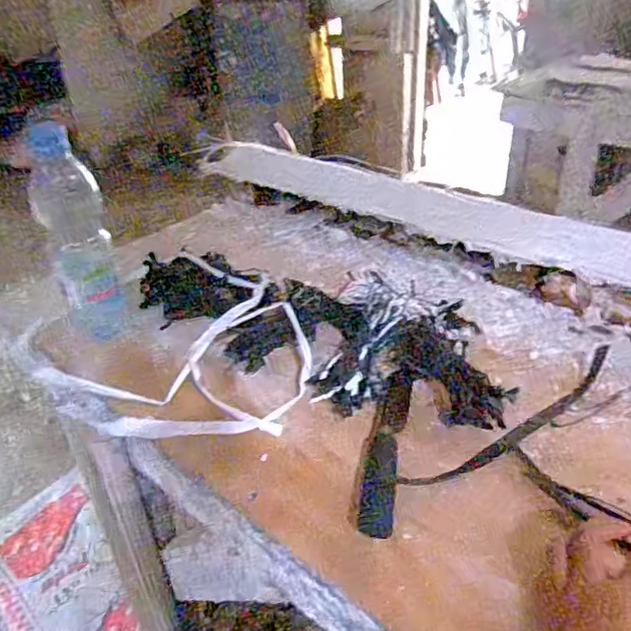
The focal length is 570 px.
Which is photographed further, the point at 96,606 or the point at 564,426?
the point at 96,606

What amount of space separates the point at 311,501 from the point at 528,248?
0.409m

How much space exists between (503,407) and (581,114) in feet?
3.805

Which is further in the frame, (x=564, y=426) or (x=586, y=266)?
(x=586, y=266)

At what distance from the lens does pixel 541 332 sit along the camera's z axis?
0.651 meters

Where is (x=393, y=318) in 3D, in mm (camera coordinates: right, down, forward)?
(79, 2, 587)

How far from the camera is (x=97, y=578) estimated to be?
1215mm

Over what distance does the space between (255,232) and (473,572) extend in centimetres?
59.4

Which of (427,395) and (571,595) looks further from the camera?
(427,395)

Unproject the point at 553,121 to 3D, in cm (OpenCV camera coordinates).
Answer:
(61.6, -50.2, 149.3)

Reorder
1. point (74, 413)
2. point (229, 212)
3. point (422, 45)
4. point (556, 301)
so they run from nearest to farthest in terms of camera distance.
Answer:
point (74, 413) < point (556, 301) < point (229, 212) < point (422, 45)

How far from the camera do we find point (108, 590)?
119.0 centimetres

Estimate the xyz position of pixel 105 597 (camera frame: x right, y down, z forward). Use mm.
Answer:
(-433, 581, 1181)

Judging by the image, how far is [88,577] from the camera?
3.997 ft

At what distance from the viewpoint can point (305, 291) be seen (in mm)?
682

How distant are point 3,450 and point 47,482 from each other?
13.6 centimetres

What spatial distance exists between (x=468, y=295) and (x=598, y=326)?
14.9 cm

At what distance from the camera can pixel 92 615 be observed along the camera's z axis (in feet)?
3.802

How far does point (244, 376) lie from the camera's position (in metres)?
0.600

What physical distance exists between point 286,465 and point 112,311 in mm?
299

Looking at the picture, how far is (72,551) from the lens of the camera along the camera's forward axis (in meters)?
1.254

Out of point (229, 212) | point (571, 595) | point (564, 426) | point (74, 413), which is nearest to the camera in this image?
point (571, 595)

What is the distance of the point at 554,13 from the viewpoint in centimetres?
212.4
